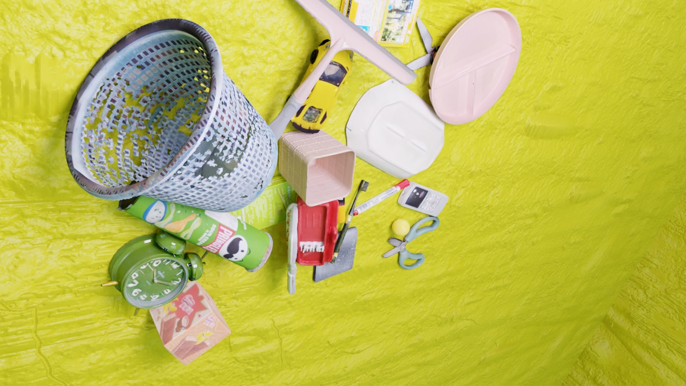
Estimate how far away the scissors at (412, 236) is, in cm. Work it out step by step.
Opposite edges: (428, 216), (406, 269)
True size across the view ≈ 13.9 cm
Size in pixels = √((428 − 406)² + (269 − 216)²) = 57 px
Focal length ≈ 490 px
Depth = focal length × true size ÷ size in pixels = 490 × 13.9 ÷ 57 = 119.5 cm
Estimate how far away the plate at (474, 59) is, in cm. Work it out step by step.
Opposite edges: (508, 10), (441, 119)
True size across the view ≈ 24.5 cm
Size in pixels = √((508 − 441)² + (119 − 10)²) = 128 px
Depth = focal length × true size ÷ size in pixels = 490 × 24.5 ÷ 128 = 93.8 cm
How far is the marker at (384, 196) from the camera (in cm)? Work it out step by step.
Opposite edges: (352, 213), (409, 181)
True size across the view ≈ 13.6 cm
Size in pixels = √((409 − 352)² + (213 − 181)²) = 65 px
Depth = focal length × true size ÷ size in pixels = 490 × 13.6 ÷ 65 = 102.5 cm
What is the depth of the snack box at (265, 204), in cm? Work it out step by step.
Opposite edges: (243, 221), (288, 183)
True size across the view ≈ 10.3 cm
Size in pixels = √((288 − 243)² + (221 − 183)²) = 59 px
Depth = focal length × true size ÷ size in pixels = 490 × 10.3 ÷ 59 = 85.5 cm
